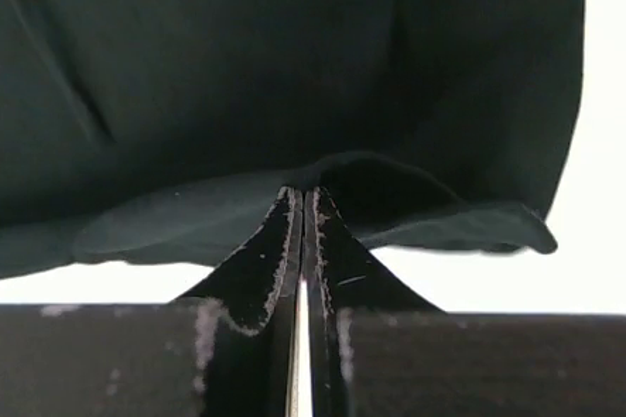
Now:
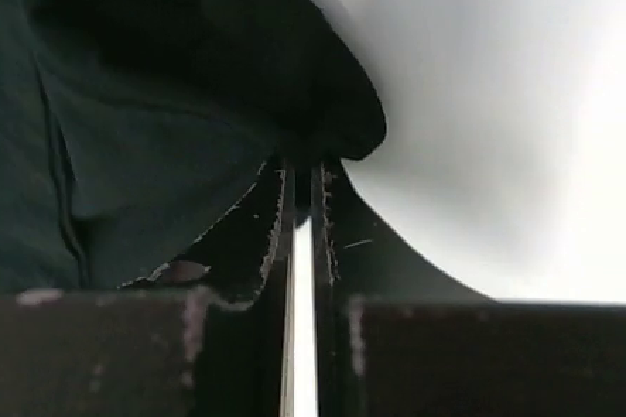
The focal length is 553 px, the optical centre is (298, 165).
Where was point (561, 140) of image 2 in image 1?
out of view
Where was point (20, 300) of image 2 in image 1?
on the gripper
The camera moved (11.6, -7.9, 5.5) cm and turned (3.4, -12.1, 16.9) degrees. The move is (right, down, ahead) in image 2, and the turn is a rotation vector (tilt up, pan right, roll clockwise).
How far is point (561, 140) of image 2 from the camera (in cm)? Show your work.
Match in image 1: out of view, so can't triangulate
Depth by eye ~ 13.4 cm
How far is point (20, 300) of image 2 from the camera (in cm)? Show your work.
Match in image 1: it moves with the camera, so can't triangulate
Depth by eye ~ 3.8 cm
